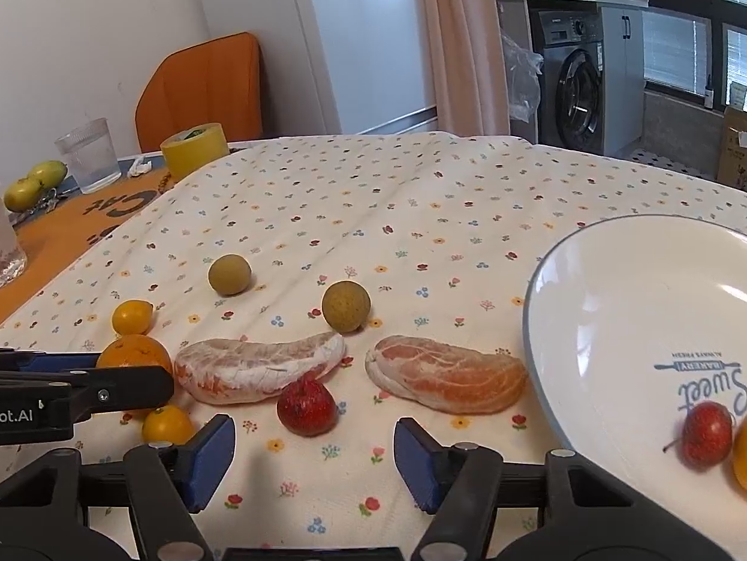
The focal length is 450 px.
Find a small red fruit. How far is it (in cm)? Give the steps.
Location: (307, 405)
Edges: (289, 384), (324, 433)
Apparent size = √((324 - 289)² + (433 - 384)²) = 60 px
Real size ≈ 2.5 cm
Distance from the camera = focal length · real size / apparent size = 450 · 2.5 / 60 = 18.8 cm
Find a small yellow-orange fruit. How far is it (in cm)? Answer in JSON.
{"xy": [133, 316], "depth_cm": 26.8}
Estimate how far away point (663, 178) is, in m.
0.298
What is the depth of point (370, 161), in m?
0.421
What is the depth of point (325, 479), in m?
0.171
